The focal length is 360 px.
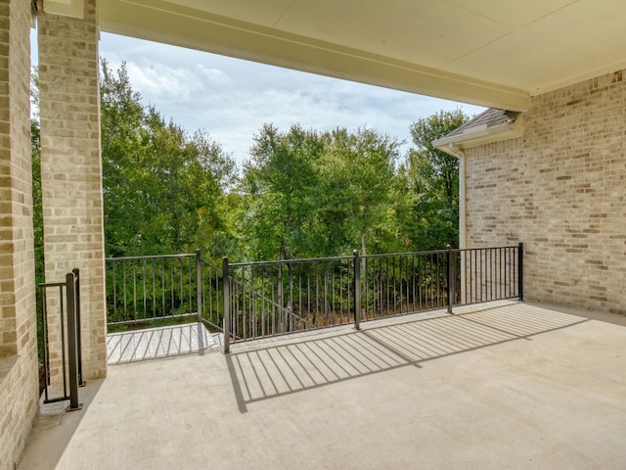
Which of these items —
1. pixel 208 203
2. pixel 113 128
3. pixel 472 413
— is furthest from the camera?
pixel 208 203

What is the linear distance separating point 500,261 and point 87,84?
6164mm

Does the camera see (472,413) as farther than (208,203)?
No

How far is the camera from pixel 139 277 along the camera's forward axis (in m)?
11.6

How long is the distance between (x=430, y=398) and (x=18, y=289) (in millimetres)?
2762

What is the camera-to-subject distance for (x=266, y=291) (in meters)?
16.0

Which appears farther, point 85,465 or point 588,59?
point 588,59

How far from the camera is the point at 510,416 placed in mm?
2330

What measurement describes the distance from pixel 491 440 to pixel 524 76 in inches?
196

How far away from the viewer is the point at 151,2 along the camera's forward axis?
10.4 feet

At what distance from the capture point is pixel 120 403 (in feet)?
8.41

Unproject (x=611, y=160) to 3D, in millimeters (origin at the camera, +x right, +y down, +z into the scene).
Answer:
(4050, -1014, 4812)

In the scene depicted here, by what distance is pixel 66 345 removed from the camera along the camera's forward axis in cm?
287

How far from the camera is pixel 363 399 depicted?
2590mm

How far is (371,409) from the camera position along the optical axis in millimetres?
2447

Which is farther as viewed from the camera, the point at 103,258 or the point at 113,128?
the point at 113,128

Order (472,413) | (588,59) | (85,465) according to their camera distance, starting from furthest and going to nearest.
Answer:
1. (588,59)
2. (472,413)
3. (85,465)

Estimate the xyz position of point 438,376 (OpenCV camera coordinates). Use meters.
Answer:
(1.05, 1.18, 2.97)

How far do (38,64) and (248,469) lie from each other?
10.4ft

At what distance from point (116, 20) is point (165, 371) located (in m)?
3.13

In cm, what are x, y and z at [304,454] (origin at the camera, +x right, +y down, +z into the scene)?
(-5, 122, 197)

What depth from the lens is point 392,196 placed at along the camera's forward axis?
1606cm

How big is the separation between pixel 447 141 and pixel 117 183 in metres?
11.6
